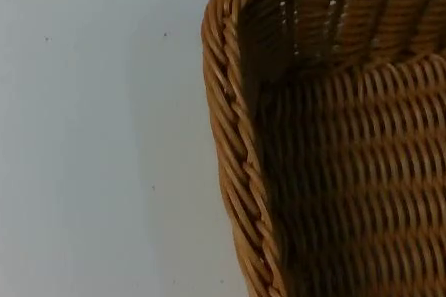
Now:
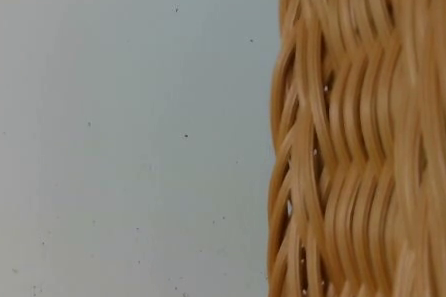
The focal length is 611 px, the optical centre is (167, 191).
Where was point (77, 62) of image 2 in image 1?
[142, 131]
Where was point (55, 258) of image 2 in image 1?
out of view
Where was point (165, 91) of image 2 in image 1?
hidden
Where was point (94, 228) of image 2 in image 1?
[186, 287]
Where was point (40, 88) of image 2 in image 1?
[111, 162]
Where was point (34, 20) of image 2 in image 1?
[97, 102]
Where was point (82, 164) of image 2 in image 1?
[163, 226]
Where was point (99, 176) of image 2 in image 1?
[182, 234]
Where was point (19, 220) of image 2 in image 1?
[111, 291]
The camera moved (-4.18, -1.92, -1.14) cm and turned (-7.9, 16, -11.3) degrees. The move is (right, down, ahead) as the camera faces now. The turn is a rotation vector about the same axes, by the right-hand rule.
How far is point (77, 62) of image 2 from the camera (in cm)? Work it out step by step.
In image 1: (142, 131)
Lens distortion: small
With the camera's turn undone = (142, 131) rotated by (7.9, -16, 11.3) degrees = (-15, 17)
Parallax in x = -15 - 77 = -92 px
Pixels from centre = -15 - 167 = -182 px
Depth = (focal length * move right - pixels from centre * move ahead) / parallax = (611 * (-4.18) - (-182) * (-1.14)) / (-92) = (-2553.98 - 207.48) / (-92) = -2761.46 / (-92) = 30.0 cm
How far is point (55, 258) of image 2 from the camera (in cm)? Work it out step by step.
In image 1: out of view, so can't triangulate
Depth: about 29.0 cm
